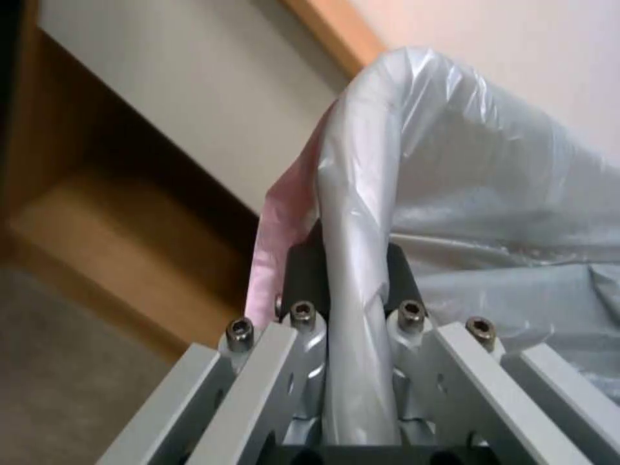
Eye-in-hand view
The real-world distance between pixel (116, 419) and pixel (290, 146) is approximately 35.2 cm.
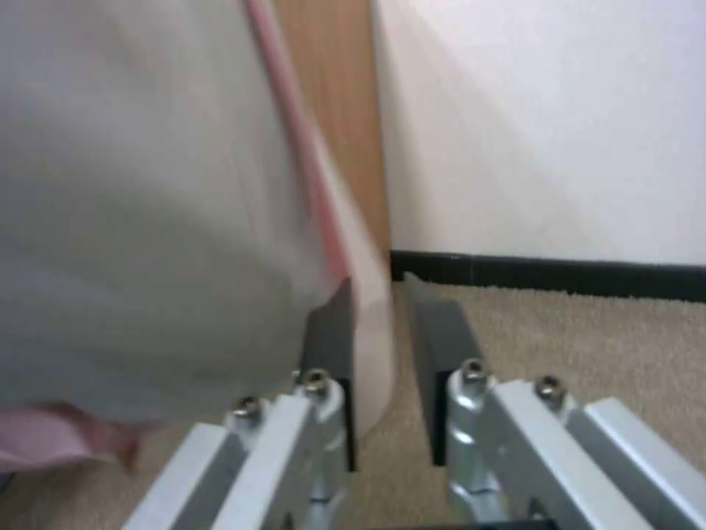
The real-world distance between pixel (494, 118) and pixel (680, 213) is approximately 30.1 cm.
